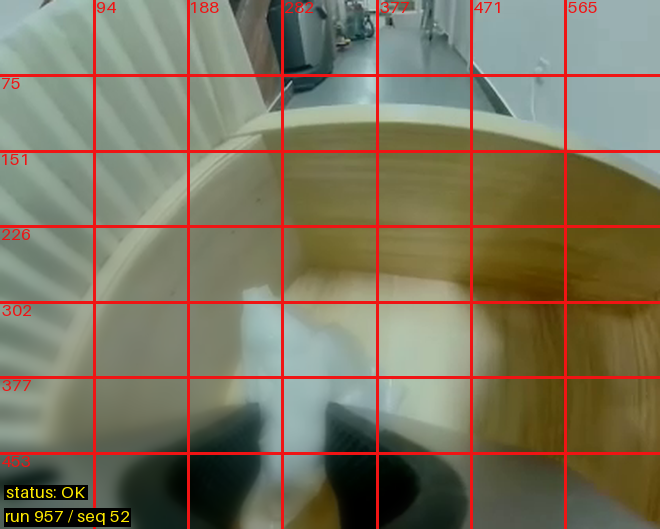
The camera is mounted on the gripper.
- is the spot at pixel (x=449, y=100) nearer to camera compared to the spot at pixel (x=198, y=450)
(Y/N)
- N
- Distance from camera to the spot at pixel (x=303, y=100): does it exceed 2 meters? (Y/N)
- N
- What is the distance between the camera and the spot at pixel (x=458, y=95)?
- 1.35 meters
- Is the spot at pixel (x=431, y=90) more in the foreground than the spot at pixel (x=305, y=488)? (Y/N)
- N
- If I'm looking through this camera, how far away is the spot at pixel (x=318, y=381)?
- 0.09 meters
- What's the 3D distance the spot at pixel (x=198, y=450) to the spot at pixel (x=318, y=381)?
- 0.05 meters
